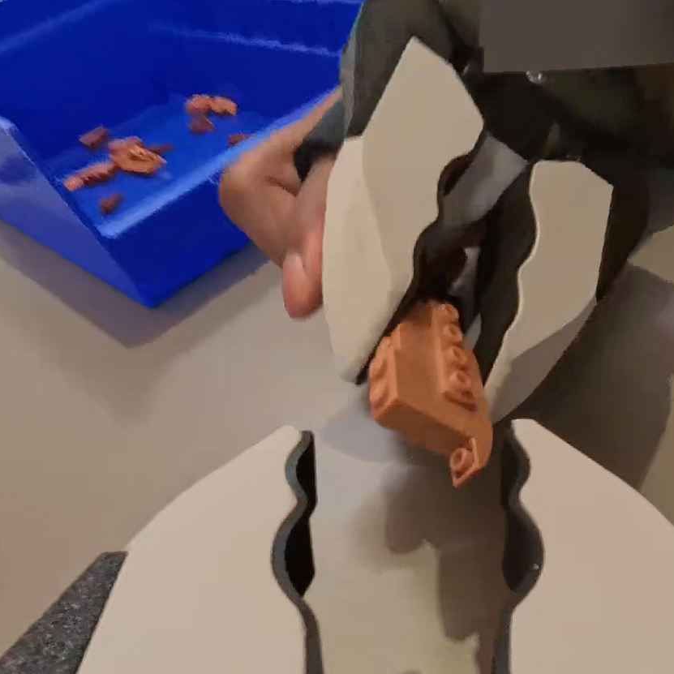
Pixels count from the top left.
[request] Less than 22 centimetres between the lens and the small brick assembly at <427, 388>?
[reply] yes
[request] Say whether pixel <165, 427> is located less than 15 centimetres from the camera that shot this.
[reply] no
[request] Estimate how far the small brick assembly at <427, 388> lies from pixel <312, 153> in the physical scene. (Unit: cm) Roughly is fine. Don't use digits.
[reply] nine centimetres
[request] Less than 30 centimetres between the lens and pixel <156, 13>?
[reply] no
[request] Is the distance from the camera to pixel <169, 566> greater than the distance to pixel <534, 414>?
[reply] no
